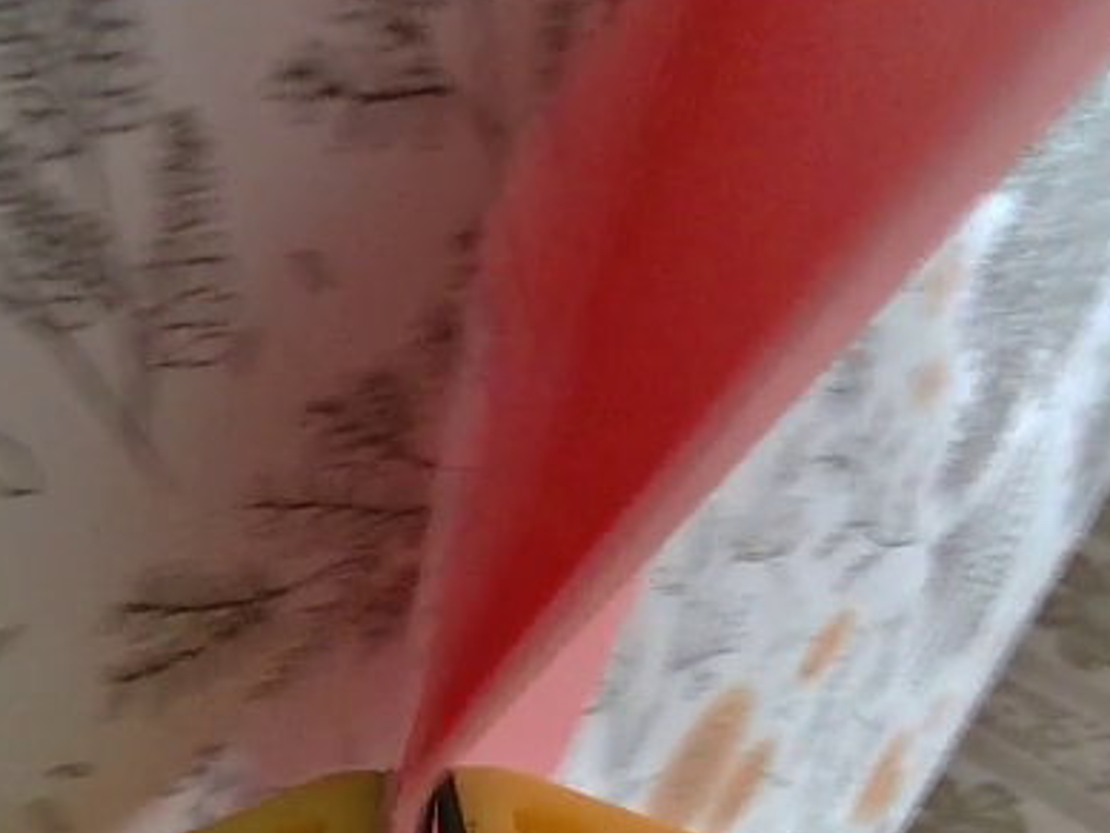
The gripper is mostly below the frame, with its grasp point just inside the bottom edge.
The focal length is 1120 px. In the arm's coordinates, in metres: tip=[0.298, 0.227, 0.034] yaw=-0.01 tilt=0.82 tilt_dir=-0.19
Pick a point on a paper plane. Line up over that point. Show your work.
Paper plane: at (828, 138)
Spot straight below the gripper: (266, 700)
Error right in the picture ≈ 0.063 m
Error up in the picture ≈ 0.042 m
Picture right, in the arm's axes = (cos(yaw), sin(yaw)) = (cos(-0.01), sin(-0.01)) = (1.000, -0.010)
Picture up, in the arm's axes = (-sin(yaw), cos(yaw)) = (0.010, 1.000)
Move = error right * picture right + error up * picture up = 0.063 * (1.000, -0.010) + 0.042 * (0.010, 1.000) = (0.063, 0.041) m
New position = tip + move = (0.298, 0.227) + (0.063, 0.041) = (0.361, 0.268) m
Distance to move = sqrt(0.063^2 + 0.041^2) = 0.075 m
Lined up to begin with (within 0.02 m)? 0.075 >= 0.02, so no
